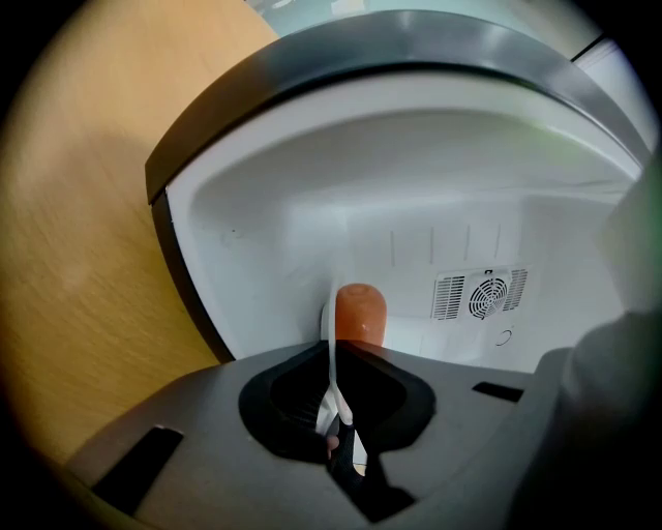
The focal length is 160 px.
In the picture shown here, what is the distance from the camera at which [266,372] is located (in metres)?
0.064

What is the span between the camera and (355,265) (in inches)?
9.68

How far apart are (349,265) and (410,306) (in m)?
0.136

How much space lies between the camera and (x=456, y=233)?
194 millimetres

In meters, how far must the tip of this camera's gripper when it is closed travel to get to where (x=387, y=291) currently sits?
0.165

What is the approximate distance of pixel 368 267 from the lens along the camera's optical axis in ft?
0.798

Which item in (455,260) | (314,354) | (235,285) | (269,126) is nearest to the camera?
(269,126)

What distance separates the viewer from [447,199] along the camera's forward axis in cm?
18.1

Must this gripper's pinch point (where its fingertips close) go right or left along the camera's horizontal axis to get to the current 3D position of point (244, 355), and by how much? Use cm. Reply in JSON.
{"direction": "left", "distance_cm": 5.5}

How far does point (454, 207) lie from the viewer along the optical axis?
183 mm

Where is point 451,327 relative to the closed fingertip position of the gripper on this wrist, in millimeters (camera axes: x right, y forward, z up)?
(221, 135, -69)

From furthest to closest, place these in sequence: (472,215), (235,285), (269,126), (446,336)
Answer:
(446,336) → (472,215) → (235,285) → (269,126)

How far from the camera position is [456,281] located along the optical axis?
0.216m

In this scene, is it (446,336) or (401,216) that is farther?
(446,336)

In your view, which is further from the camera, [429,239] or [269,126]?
[429,239]

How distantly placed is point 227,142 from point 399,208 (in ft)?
0.719

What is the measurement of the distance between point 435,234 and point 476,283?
0.386 ft

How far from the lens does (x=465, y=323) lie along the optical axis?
0.767 ft

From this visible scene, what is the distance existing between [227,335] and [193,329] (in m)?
0.048

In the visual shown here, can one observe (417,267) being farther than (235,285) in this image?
Yes

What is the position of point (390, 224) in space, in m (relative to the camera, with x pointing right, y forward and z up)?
(0.084, 0.214, 0.057)

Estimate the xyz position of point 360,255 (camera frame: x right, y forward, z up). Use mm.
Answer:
(44, 239, 13)

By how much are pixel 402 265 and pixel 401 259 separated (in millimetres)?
10

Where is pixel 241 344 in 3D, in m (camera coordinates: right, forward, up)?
(-0.047, 0.070, -0.042)

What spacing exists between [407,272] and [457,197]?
0.445ft

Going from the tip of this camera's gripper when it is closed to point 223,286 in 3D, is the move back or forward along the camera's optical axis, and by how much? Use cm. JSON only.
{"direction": "back", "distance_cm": 5.6}

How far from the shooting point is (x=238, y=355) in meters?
0.069
